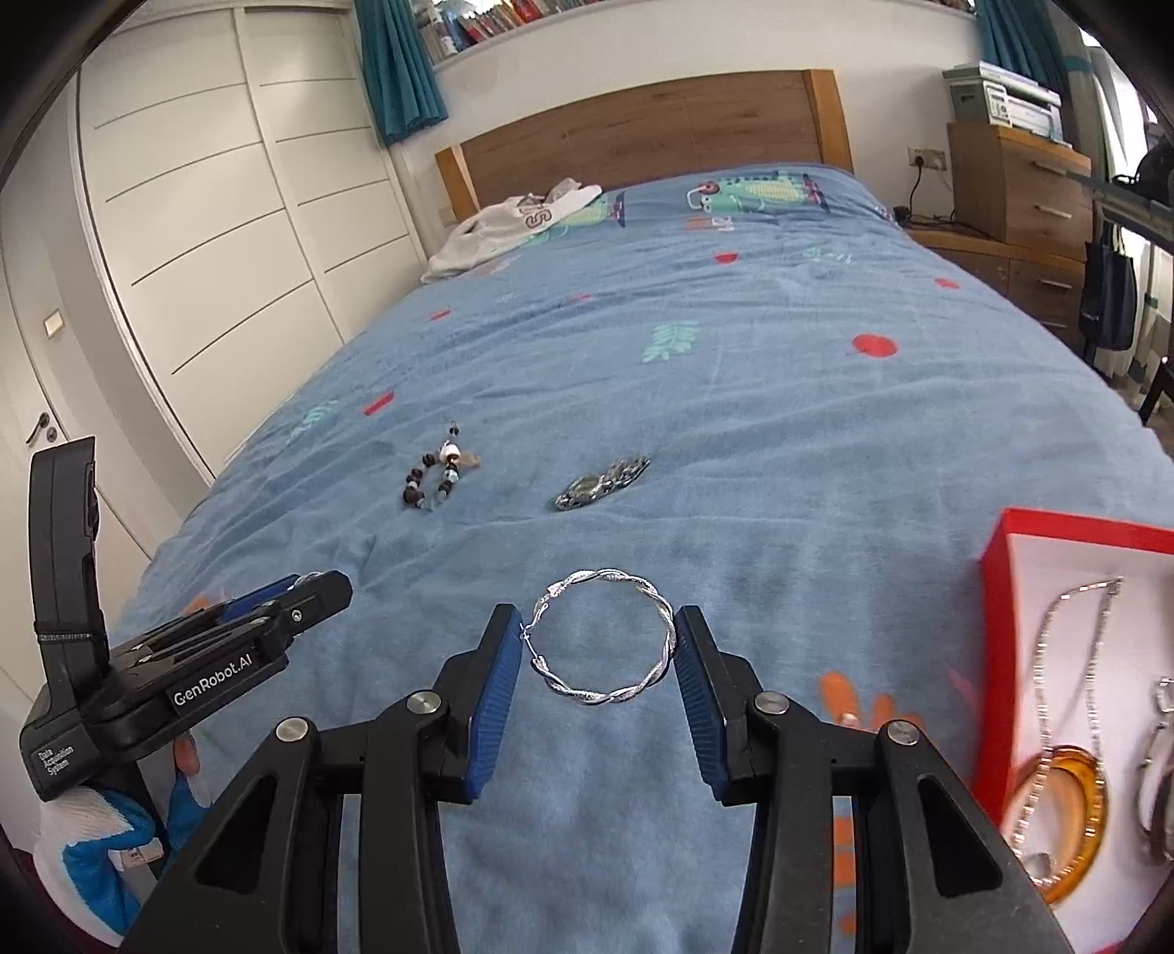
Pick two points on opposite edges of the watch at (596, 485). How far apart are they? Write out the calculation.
Real span: about 6.8 cm
Endpoints: (554, 506), (649, 460)
Apparent span = sqrt((649 - 554)^2 + (506 - 460)^2) = 106 px
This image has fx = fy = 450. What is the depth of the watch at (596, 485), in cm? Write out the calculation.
Depth = focal length * real span / apparent span = 450 * 6.8 / 106 = 28.9 cm
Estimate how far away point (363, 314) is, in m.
1.46
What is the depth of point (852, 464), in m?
0.24
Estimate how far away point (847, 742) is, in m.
0.07
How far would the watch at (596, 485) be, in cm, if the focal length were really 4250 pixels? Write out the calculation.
Depth = focal length * real span / apparent span = 4250 * 6.8 / 106 = 272.6 cm
